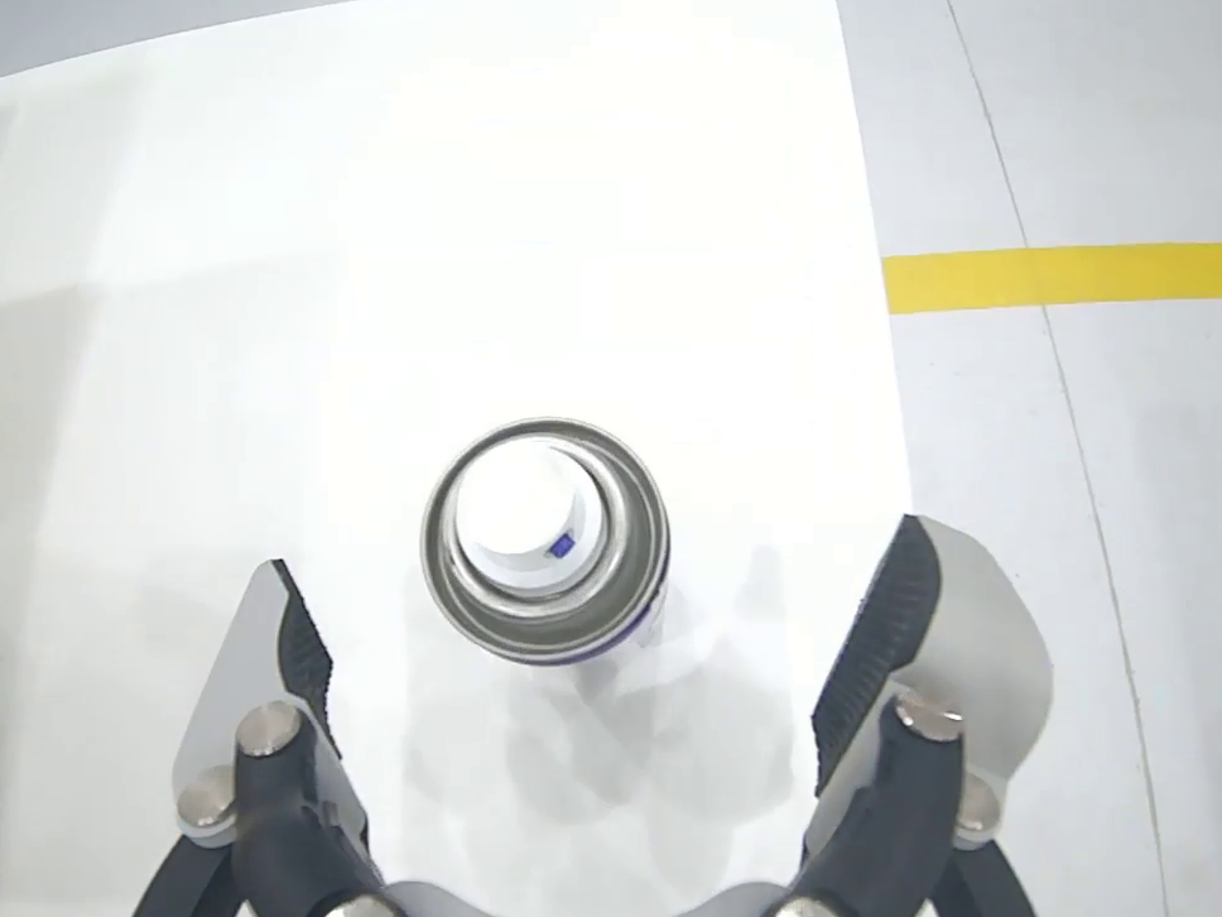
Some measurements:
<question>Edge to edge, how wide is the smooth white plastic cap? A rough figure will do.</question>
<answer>22 mm</answer>
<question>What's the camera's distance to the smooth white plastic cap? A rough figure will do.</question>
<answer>85 mm</answer>
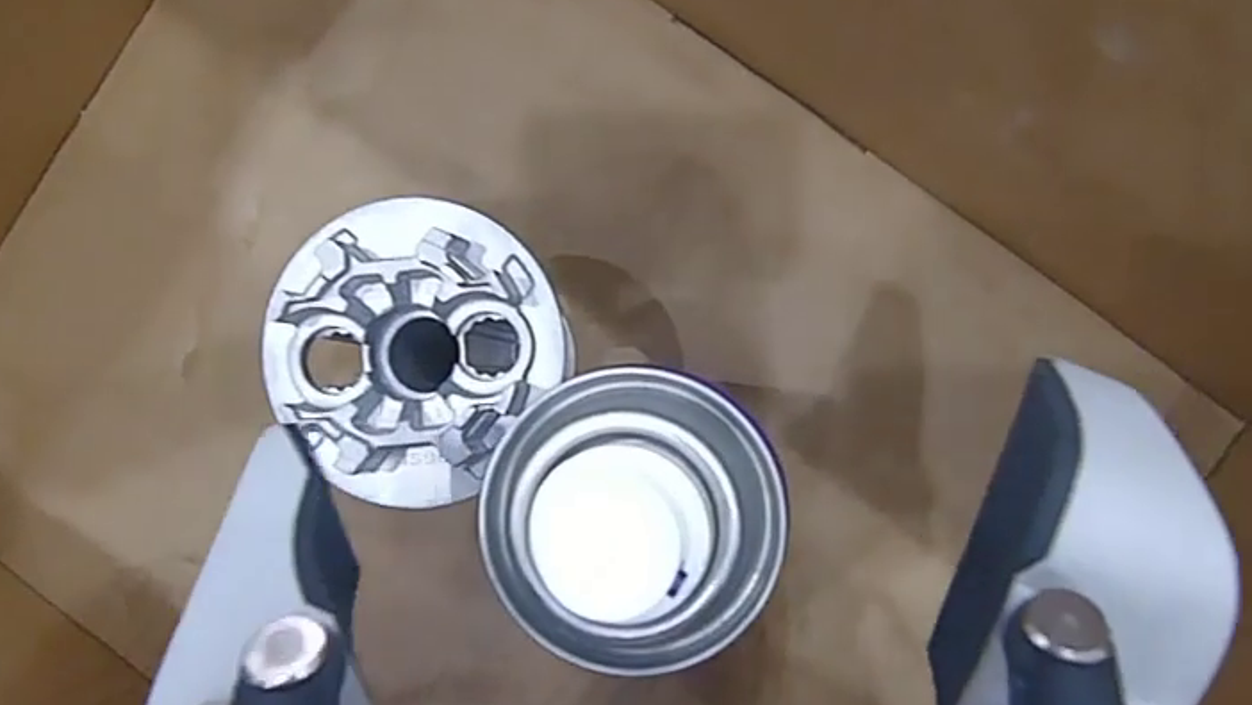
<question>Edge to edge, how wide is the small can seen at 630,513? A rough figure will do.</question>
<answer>40 mm</answer>
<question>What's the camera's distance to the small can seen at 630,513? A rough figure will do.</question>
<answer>112 mm</answer>
